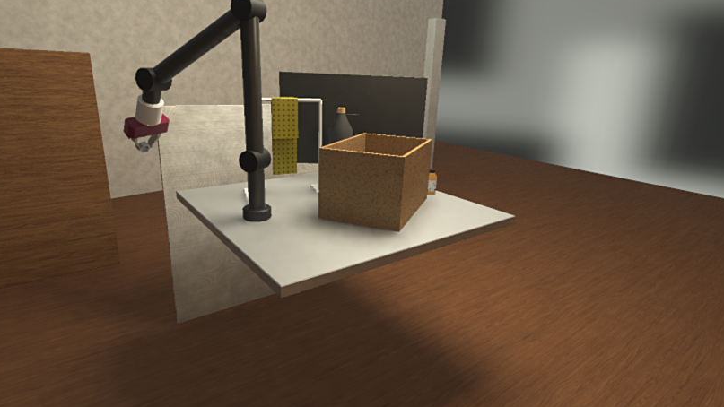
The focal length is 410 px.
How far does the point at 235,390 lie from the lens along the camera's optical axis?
142.4 centimetres

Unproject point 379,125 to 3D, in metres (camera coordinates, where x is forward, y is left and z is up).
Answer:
(1.639, -0.067, 0.313)

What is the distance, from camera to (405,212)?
3.981 ft

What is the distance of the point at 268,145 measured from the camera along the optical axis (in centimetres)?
181.6

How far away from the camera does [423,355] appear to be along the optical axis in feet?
5.386

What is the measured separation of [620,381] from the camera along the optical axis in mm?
1544

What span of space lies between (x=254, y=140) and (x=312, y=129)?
0.511 metres

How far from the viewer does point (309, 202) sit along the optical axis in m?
1.417

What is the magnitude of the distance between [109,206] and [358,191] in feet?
5.473

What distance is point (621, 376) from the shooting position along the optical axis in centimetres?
157.3

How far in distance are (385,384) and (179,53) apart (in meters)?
1.269

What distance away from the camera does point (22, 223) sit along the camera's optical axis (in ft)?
6.479

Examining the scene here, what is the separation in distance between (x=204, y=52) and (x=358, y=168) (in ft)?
1.744

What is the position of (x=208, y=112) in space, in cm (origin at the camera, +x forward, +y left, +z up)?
(162.1, 61.3, 36.4)

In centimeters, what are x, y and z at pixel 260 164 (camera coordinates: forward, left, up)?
(116.8, 29.1, 11.2)

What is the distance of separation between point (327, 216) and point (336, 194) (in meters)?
0.081

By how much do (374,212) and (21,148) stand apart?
1.790 m

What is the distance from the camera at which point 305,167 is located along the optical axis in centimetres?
196.2
